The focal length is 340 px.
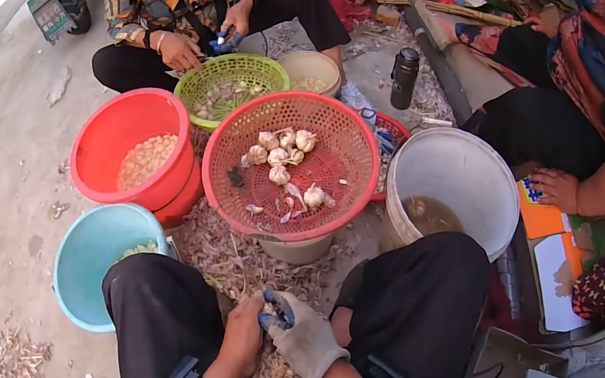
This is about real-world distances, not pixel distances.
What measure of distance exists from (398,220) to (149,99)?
0.762 metres

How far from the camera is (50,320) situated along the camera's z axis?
0.854 m

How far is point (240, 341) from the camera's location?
428mm

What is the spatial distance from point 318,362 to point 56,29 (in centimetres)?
194.8

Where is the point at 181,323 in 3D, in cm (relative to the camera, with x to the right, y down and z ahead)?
(-16.8, 19.3, 43.9)

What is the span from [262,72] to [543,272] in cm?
92.8

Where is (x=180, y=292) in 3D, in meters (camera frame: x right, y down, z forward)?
(-0.178, 0.153, 0.467)

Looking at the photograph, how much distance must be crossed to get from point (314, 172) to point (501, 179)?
0.443m

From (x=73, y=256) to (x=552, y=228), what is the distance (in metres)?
1.200

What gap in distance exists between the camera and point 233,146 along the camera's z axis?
0.765 m

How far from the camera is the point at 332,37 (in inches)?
39.36

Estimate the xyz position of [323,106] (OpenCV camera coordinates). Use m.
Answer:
(0.056, -0.203, 0.826)

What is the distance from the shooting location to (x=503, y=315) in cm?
70.8

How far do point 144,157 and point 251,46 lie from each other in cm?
67.7

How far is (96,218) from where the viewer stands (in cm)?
75.9

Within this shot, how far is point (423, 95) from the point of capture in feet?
3.926

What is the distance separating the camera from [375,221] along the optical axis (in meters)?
1.000

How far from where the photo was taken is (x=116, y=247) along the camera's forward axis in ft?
2.713
